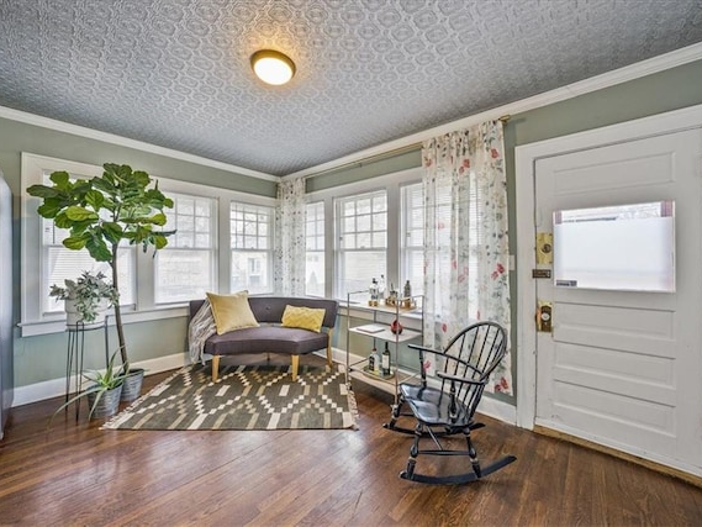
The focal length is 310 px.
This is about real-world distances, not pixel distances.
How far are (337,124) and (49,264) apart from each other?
3.04 m

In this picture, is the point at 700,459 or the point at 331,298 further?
the point at 331,298

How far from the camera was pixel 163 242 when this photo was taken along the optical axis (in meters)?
2.91

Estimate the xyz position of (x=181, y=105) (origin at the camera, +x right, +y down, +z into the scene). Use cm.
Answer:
(-144, -134, 254)

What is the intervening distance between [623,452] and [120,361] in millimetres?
4412

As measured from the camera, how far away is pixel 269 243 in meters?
4.64

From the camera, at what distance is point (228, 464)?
193cm

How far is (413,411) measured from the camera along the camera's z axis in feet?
6.27

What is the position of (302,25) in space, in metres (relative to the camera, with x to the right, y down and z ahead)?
(-0.27, -1.30, 1.67)

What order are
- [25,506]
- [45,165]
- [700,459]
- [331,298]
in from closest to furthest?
1. [25,506]
2. [700,459]
3. [45,165]
4. [331,298]

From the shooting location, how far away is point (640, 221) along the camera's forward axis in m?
2.05

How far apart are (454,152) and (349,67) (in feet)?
4.01

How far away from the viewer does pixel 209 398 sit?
9.27ft

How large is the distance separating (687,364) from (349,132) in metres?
3.07

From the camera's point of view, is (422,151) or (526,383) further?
(422,151)

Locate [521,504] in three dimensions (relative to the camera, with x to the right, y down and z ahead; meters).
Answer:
(0.91, 1.30, 1.68)

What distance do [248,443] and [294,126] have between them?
8.98ft

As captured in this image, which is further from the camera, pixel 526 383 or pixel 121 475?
pixel 526 383

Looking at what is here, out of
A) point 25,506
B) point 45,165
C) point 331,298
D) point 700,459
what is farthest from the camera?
point 331,298

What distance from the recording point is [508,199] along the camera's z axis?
2574 millimetres

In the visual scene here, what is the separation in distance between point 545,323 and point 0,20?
3928mm

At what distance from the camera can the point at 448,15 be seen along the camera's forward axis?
1.65 m

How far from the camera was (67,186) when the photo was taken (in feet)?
7.90
